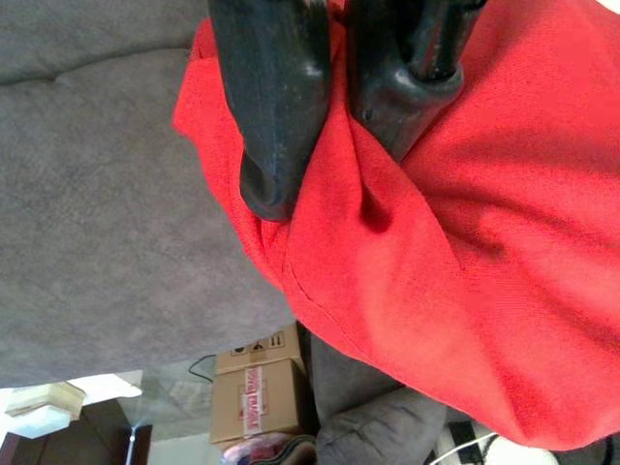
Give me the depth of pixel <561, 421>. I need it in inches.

Depth: 3.4 inches.

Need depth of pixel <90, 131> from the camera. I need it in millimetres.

It's about 262 millimetres away.

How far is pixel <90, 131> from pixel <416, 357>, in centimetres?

The distance is about 27.3 centimetres.

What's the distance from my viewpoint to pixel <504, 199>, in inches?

About 3.4 inches.

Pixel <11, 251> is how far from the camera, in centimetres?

Roughly 27.0 centimetres from the viewpoint.

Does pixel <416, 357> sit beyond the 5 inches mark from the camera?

No

